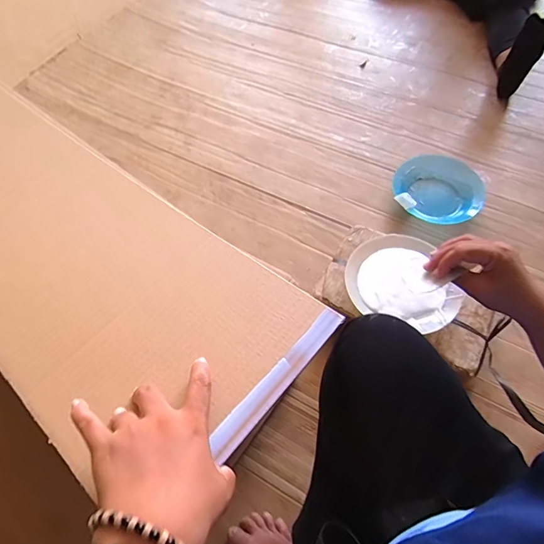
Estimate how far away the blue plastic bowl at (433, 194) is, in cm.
102.1
